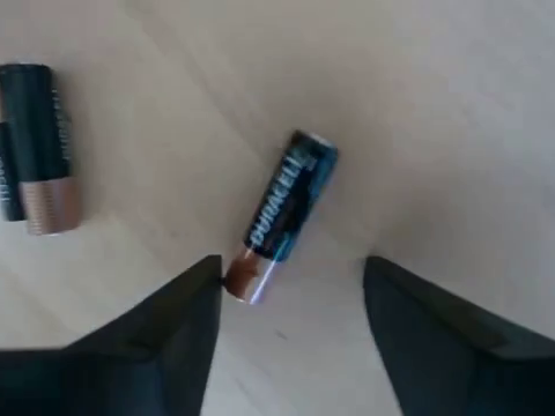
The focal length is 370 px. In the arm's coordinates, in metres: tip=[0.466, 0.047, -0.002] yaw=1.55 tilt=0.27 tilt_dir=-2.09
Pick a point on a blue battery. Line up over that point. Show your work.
Blue battery: at (281, 216)
Where the gripper would land: (298, 267)
Gap right in the image: about -0.002 m
Gap up in the image: about 0.019 m
Image right, in the arm's axes = (cos(yaw), sin(yaw)) = (cos(1.55), sin(1.55)) = (0.021, 1.000)
Image up, in the arm's axes = (-sin(yaw), cos(yaw)) = (-1.000, 0.021)
Move = gap right * image right + gap up * image up = -0.002 * (0.021, 1.000) + 0.019 * (-1.000, 0.021) = (-0.019, -0.002) m
New position = tip + move = (0.466, 0.047) + (-0.019, -0.002) = (0.447, 0.045) m
Length of the move = sqrt((-0.019)^2 + (-0.002)^2) = 0.019 m
Lined up before moving (within 0.02 m)? 0.019 < 0.02, so yes
